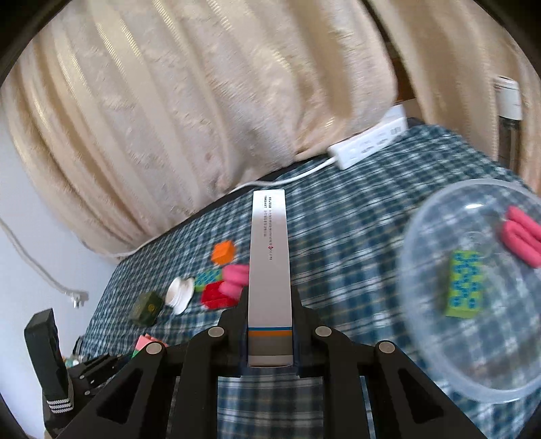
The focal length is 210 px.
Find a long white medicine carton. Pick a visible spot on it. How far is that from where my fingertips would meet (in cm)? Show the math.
Where the fingertips would meet: pixel (273, 294), depth ≈ 12.9 cm
Long white medicine carton: pixel (269, 263), depth ≈ 11.8 cm
Forward = object depth - fingertip depth = 11.8 - 12.9 = -1.1 cm
Right of the fingertips ≈ -0.2 cm
Down from the fingertips ≈ -2.2 cm
Straight-line distance = sqrt(forward^2 + right^2 + down^2) = sqrt((-1.1)^2 + (-0.2)^2 + (-2.2)^2) = 2.5 cm
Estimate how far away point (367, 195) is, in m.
0.277
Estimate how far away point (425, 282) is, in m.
0.153
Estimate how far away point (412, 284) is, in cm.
15.8
